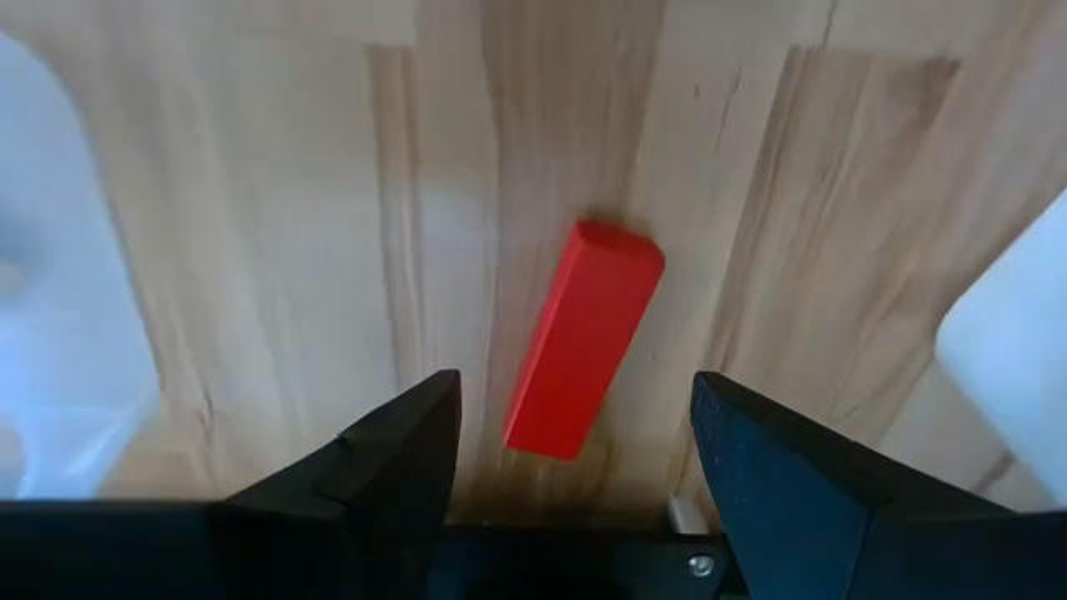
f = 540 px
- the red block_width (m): 0.026
